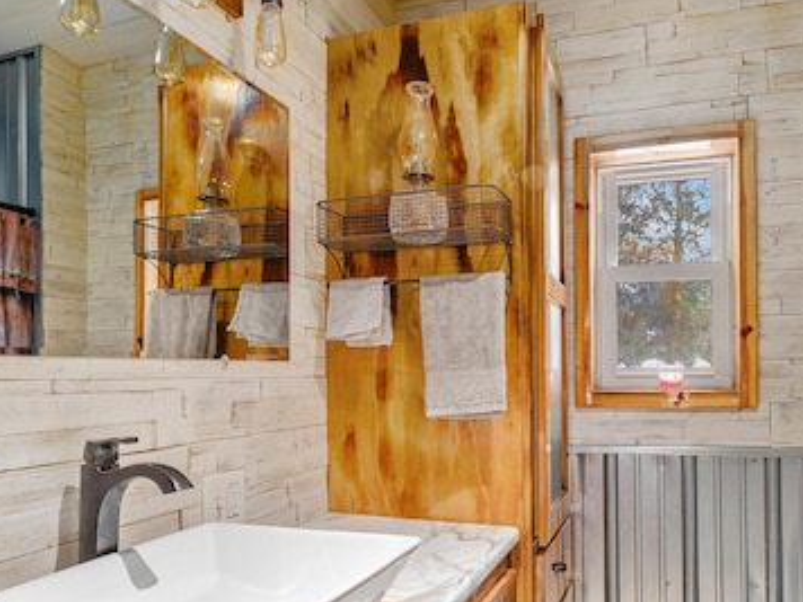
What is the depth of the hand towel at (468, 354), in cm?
161.8
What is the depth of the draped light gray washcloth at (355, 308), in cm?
166.1
